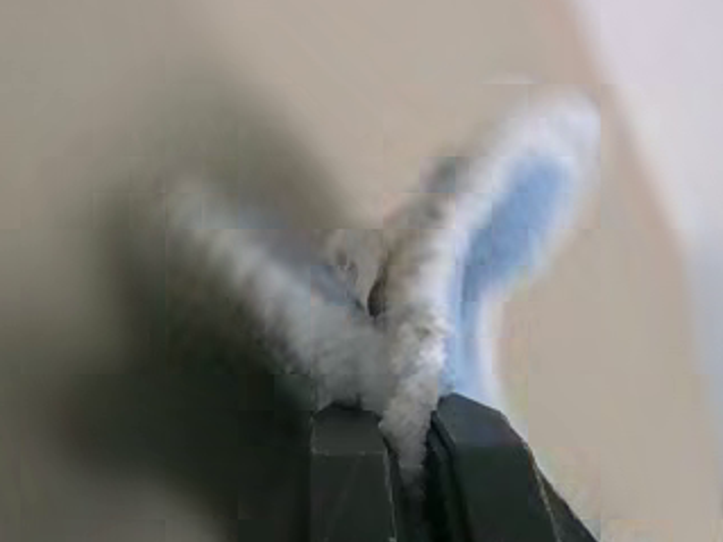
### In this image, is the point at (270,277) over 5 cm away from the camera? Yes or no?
Yes.

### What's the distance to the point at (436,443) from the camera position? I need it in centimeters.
7.8

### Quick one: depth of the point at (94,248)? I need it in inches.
4.7

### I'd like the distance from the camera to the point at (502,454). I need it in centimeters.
7.5

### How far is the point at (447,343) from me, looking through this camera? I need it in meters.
0.094

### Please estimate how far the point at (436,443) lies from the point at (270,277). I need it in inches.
1.3

